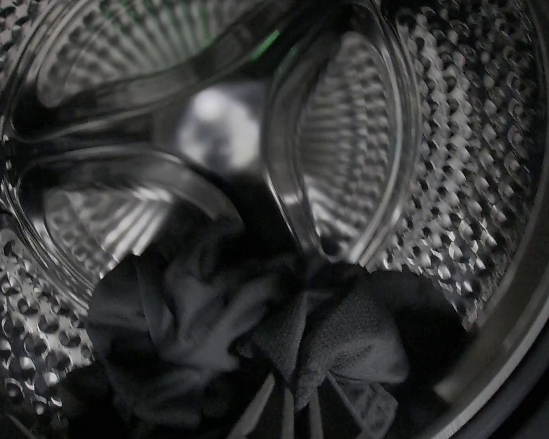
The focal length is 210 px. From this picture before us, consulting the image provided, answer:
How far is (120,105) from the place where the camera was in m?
0.14

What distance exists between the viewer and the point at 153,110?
0.501ft

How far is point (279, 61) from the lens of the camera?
0.528ft

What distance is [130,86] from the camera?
14.2 cm

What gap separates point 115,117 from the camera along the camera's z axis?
0.15 m

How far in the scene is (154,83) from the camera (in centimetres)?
14.2
